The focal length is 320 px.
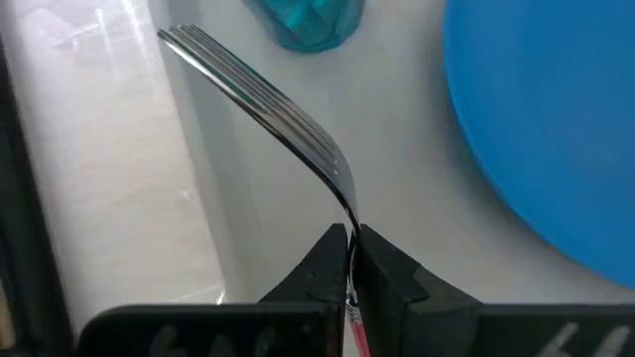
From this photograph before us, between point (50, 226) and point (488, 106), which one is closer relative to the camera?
point (488, 106)

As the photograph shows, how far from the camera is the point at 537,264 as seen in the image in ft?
0.505

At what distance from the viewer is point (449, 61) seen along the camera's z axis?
14.2cm

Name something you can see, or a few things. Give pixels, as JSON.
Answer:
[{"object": "fork", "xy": [297, 134]}]

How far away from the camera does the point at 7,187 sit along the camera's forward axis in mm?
195

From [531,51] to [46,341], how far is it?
31.0cm

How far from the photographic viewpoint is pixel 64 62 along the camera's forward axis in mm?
193

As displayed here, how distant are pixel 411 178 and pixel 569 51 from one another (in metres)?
0.095

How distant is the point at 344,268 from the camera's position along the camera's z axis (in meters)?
0.074

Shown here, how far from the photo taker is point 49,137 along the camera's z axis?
193 mm

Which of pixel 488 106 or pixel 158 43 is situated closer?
pixel 488 106

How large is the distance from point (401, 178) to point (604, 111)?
0.322 ft

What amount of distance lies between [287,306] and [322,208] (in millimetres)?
134

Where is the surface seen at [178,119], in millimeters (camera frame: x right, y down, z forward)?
(-81, -36, 183)

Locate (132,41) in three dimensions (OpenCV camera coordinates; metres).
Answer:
(-0.111, -0.083, 0.188)

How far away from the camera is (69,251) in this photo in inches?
7.50

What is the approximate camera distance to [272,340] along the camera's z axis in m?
0.036
